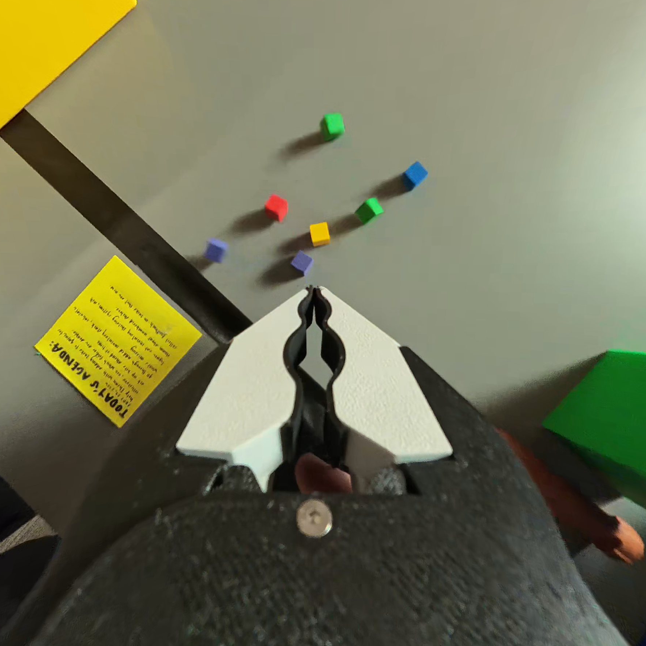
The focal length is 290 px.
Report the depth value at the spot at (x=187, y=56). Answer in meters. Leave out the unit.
0.182
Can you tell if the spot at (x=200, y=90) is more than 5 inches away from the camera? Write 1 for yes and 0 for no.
1
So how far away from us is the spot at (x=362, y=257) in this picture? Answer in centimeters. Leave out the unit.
18.1
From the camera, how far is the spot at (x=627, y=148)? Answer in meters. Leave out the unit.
0.177
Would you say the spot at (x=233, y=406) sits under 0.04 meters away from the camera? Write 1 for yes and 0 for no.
0
